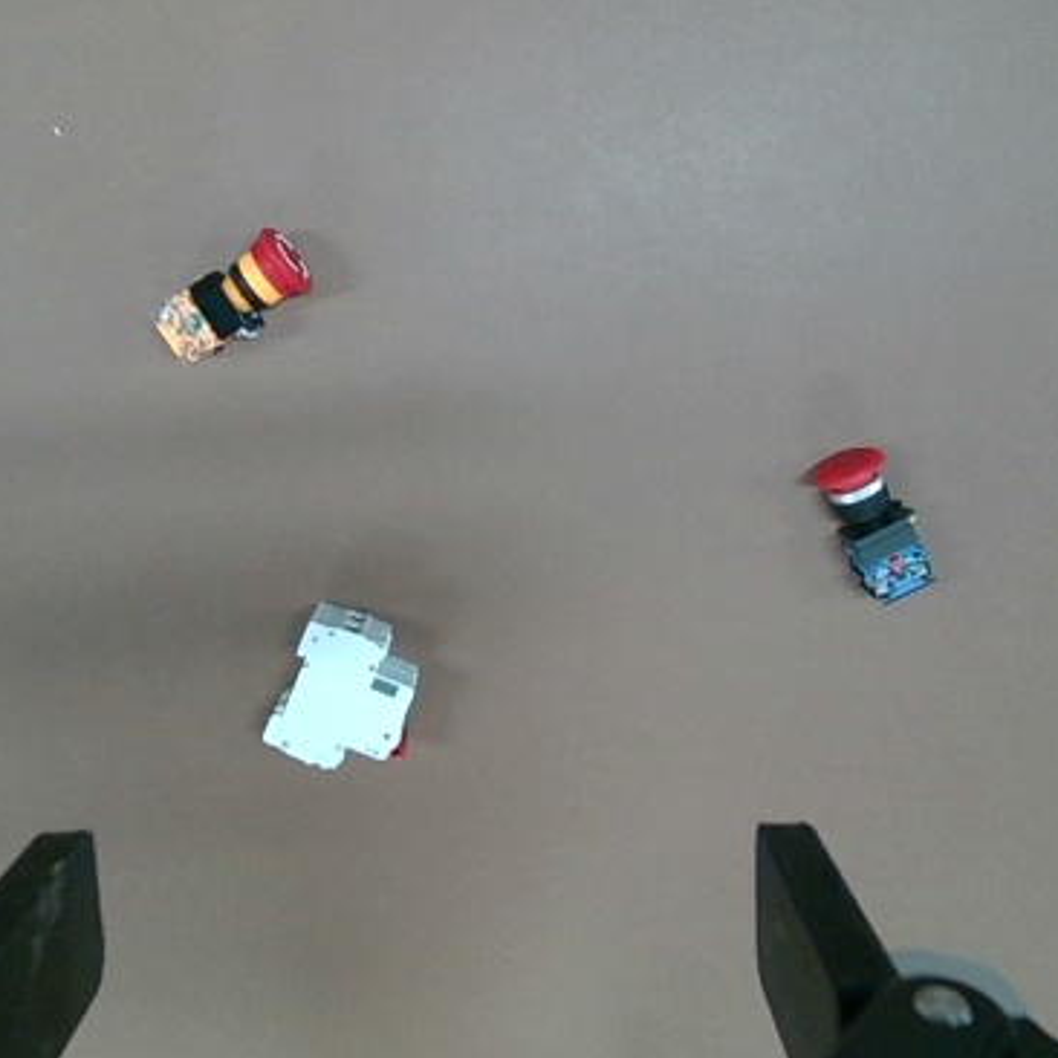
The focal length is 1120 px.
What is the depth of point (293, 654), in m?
0.62
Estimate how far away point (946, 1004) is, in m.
0.10
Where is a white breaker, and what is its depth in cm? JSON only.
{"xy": [348, 689], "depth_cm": 59.1}
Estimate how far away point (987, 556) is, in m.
0.61
